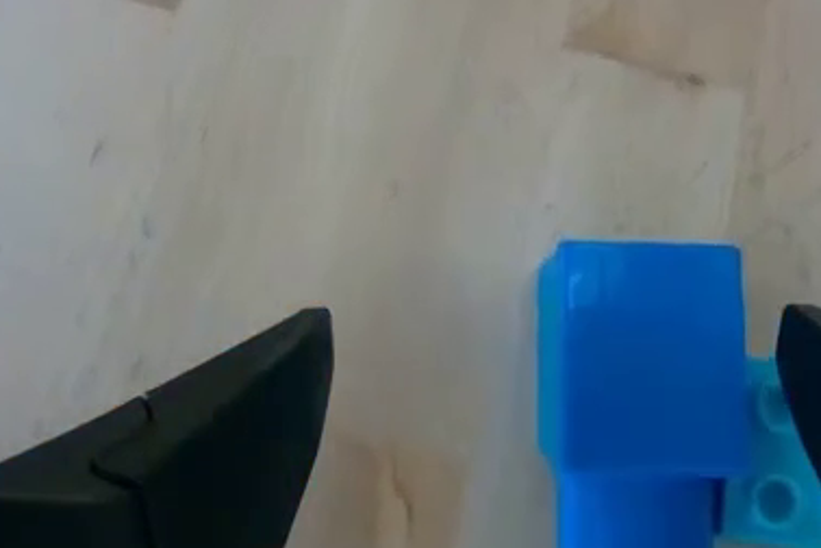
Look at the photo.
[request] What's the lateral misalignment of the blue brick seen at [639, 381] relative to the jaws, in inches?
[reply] 0.5 in to the right
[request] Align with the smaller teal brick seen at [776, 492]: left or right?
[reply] Right
